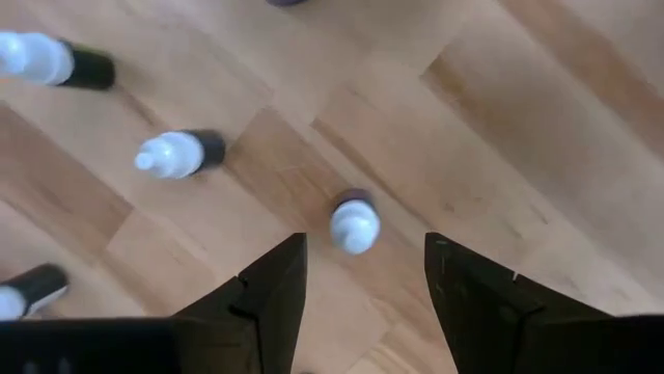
Input: If a robot mixed up left and right and fetched what it thought was the left one of the tiny white-capped bottle at (x=35, y=287) and the white cap at (x=356, y=221) in this image, which would it bring, the white cap at (x=356, y=221) or the tiny white-capped bottle at (x=35, y=287)?
Output: the white cap
Input: Which appears later when sweeping across the photo from left to right, the tiny white-capped bottle at (x=35, y=287) or the white cap at (x=356, y=221)?
Output: the white cap
Input: Suppose the picture is rotated 360 degrees. Which side of the gripper would the small bottle at (x=45, y=60) then be on, left or right?
Output: left
Input: If you had to nudge the small bottle at (x=45, y=60) into the gripper's reach, which direction, right or left, in the camera frame would you nudge it?
Output: right
